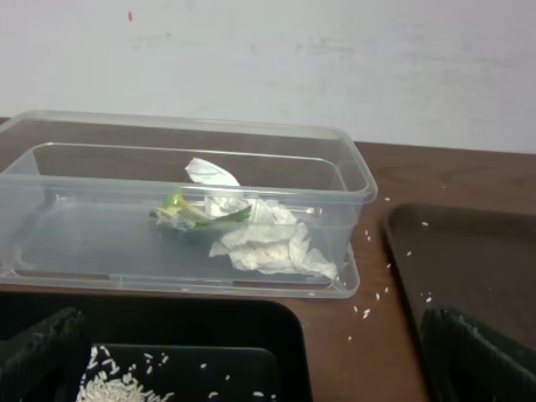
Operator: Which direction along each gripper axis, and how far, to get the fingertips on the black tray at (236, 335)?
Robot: left by 0.5 inches, down by 5.6 inches, forward by 5.1 inches
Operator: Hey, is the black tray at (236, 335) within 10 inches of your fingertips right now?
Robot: yep
